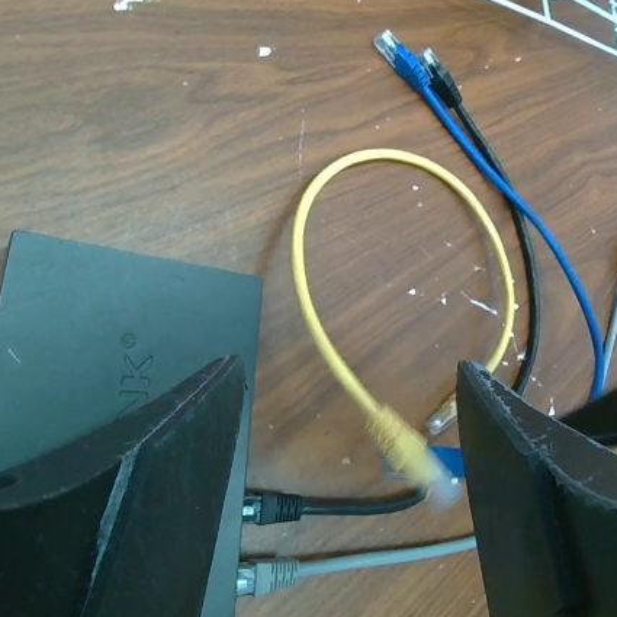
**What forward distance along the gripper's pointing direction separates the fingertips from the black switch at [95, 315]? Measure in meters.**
Still 0.051 m.

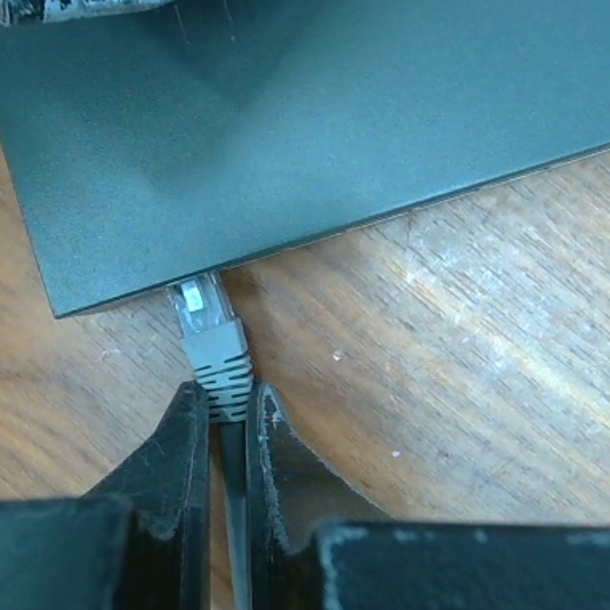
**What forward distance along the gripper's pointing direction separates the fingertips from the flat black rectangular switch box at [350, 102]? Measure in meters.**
Still 0.028 m.

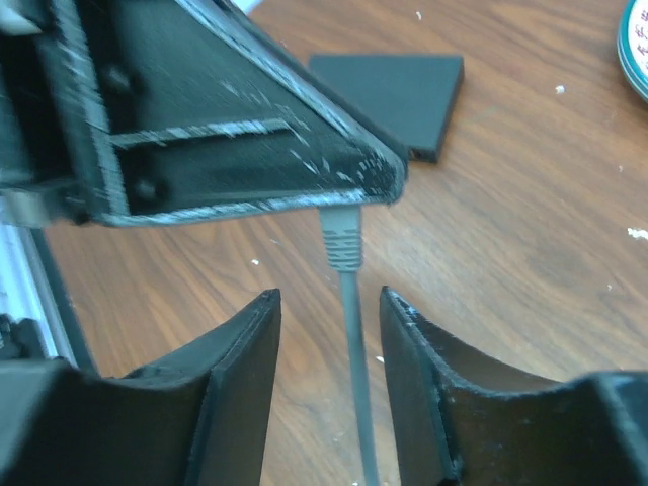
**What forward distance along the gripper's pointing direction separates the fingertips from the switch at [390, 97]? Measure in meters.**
Still 0.255 m.

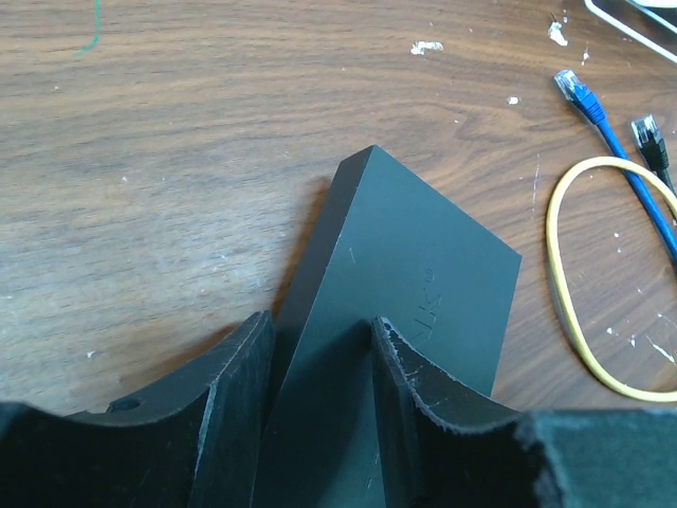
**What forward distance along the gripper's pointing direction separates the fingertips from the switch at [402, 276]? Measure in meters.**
Still 0.021 m.

